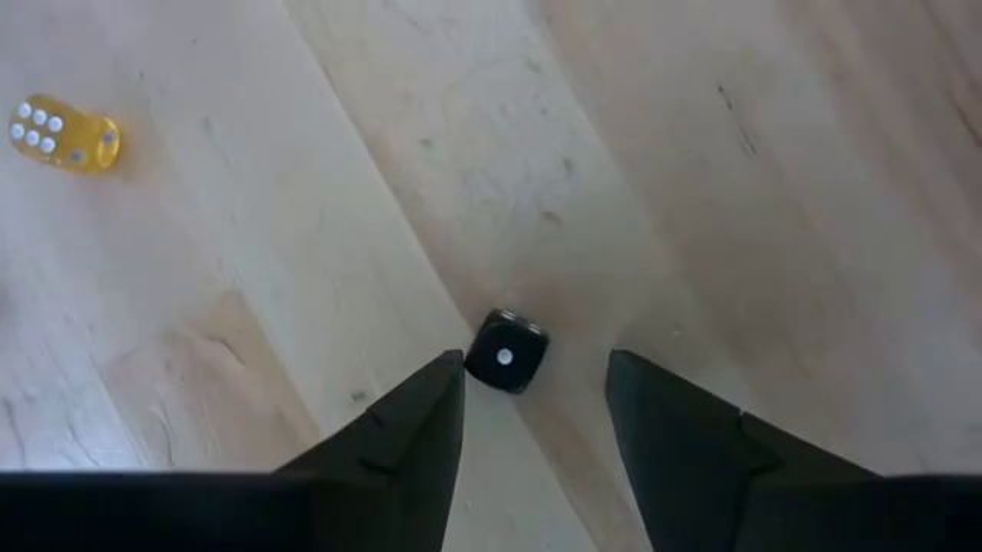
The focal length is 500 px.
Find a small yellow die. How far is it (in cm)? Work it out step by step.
Position in the image: (65, 137)
Endpoints: (54, 166), (75, 108)
Span in the image = √((75 − 54)² + (166 − 108)²) = 62 px
Real span ≈ 1.4 cm
Depth = focal length × real span / span in the image = 500 × 1.4 / 62 = 11.3 cm
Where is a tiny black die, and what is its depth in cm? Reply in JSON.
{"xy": [507, 351], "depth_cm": 10.4}
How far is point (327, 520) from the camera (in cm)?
3.9
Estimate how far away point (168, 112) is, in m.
0.12
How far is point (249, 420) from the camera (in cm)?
11.7
